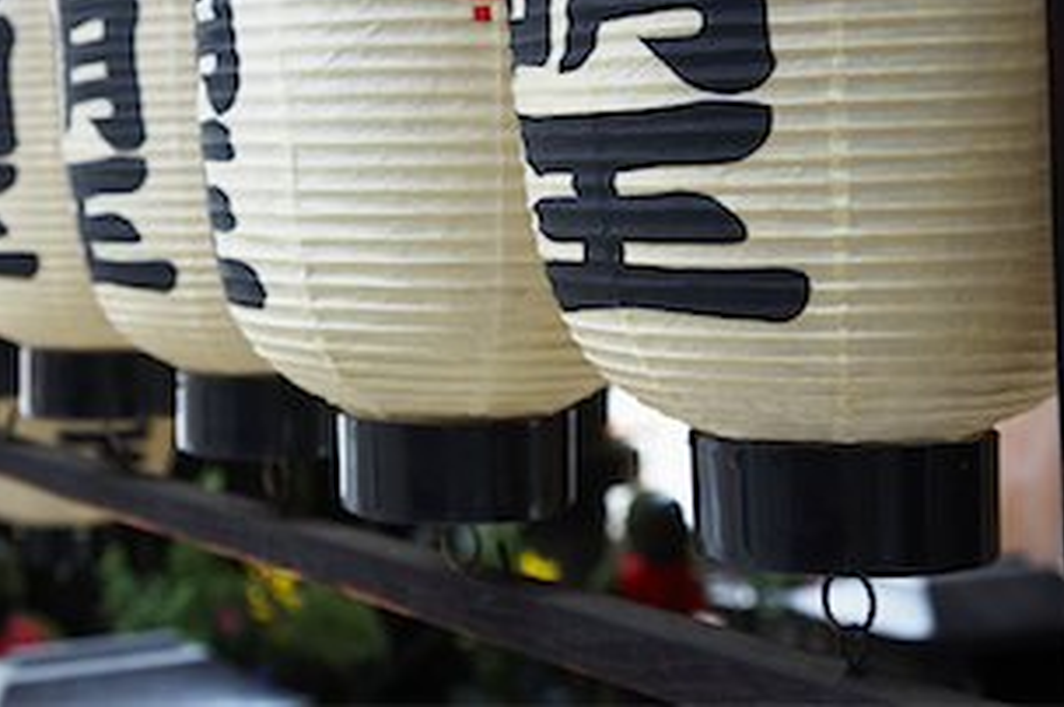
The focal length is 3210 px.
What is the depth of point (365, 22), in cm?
173.5
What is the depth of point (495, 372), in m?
1.796
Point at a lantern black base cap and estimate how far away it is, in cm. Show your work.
Pixel: (848, 505)
Edges: (694, 498), (995, 509)
Size in pixels = sqrt((995 - 694)**2 + (509 - 498)**2) = 301 px
Actual size ~ 15.0 cm
Depth = focal length * actual size / size in pixels = 3210 * 15.0 / 301 = 160.0 cm
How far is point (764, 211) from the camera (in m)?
1.507
